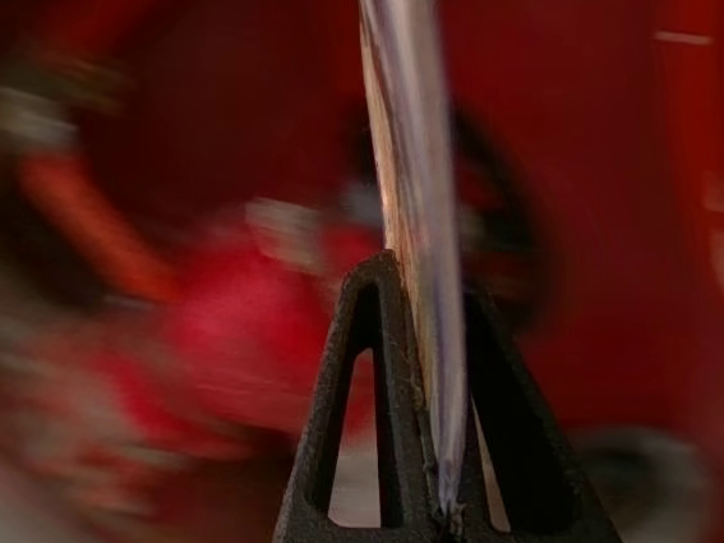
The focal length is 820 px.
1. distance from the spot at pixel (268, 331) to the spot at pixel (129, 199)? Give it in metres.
0.115 m.
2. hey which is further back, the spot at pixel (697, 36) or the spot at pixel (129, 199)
The spot at pixel (129, 199).
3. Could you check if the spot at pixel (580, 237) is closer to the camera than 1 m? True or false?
True.
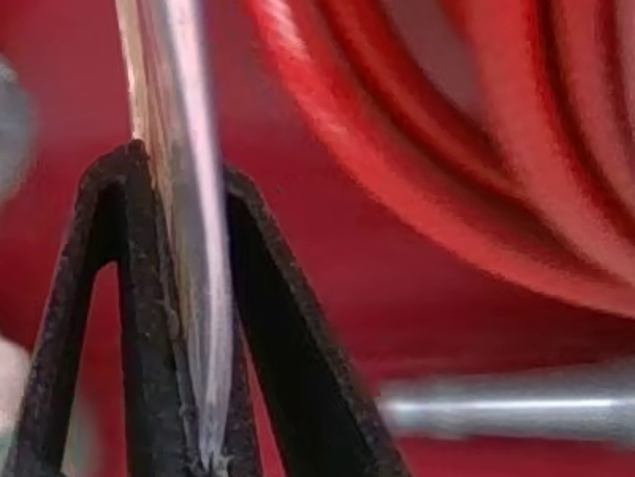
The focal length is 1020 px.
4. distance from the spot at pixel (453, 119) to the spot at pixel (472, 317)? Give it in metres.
0.263 m.
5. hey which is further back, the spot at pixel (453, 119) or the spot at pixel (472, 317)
The spot at pixel (472, 317).
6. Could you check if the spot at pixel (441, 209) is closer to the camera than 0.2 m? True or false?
False.
